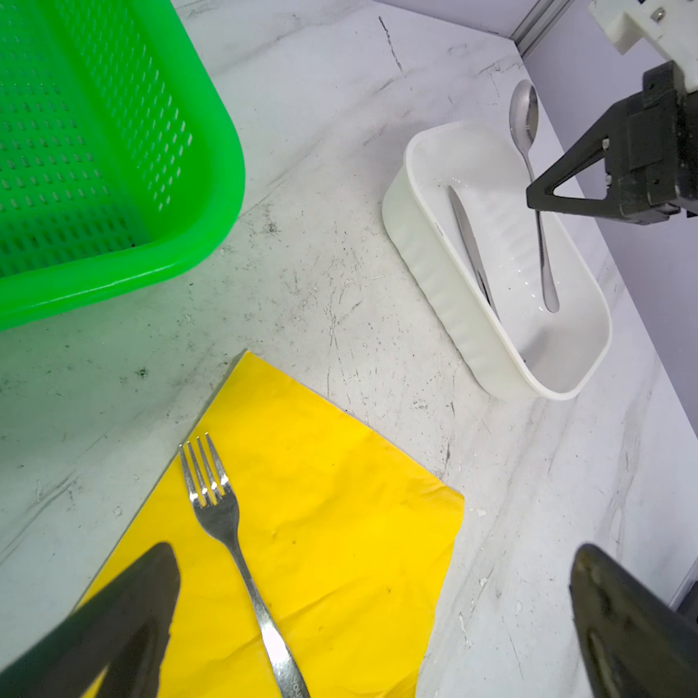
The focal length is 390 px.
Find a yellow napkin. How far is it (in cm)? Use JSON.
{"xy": [344, 513], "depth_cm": 26.7}
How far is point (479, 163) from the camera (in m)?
0.409
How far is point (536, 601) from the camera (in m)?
0.327
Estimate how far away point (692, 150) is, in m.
0.212
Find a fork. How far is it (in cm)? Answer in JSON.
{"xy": [230, 544], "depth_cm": 22.9}
